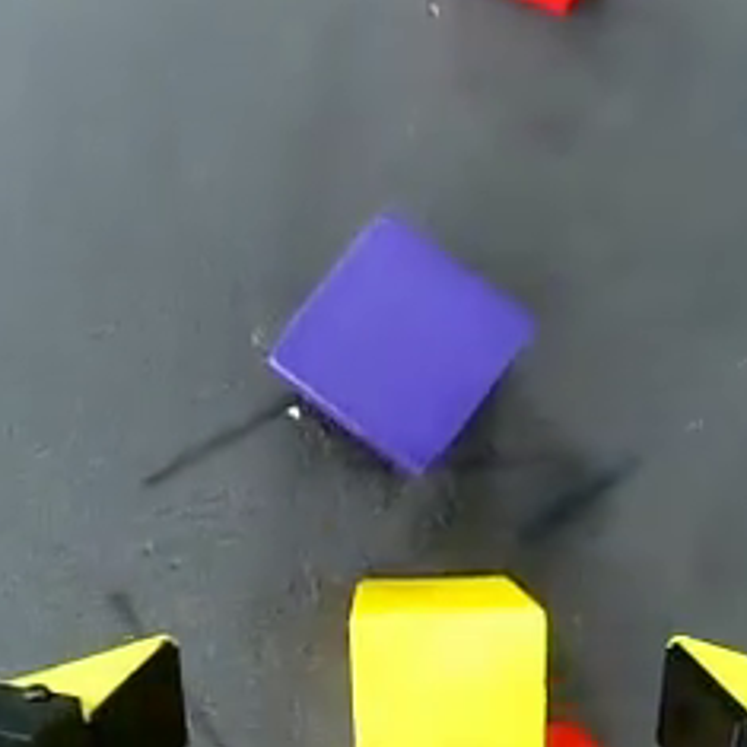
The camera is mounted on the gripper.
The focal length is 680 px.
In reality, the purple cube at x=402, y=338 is 3 cm wide.
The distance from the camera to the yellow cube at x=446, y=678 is 9 cm.
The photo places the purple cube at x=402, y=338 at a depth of 10 cm.
